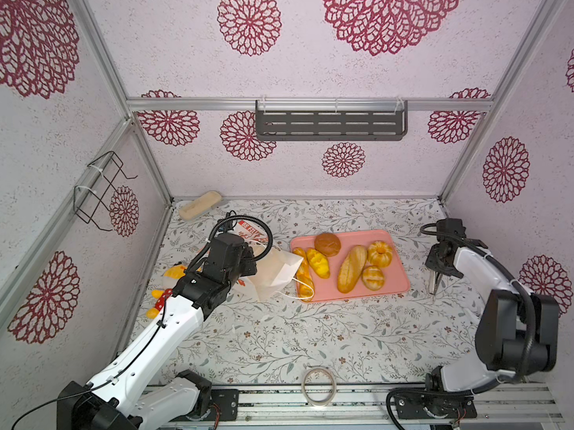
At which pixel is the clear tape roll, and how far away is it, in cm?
(333, 378), 78.0 cm
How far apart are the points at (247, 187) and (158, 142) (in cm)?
37.4
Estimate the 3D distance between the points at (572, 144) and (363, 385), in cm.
80.4
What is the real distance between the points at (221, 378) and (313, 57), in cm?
95.1
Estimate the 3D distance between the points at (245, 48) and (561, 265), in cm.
102.9
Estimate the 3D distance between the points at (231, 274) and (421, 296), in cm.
65.7
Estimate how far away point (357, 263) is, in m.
0.989
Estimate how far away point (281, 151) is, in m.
1.114
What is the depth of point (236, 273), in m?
0.646
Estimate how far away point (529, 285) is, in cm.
84.3
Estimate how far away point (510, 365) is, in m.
0.468
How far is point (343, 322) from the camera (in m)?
0.905
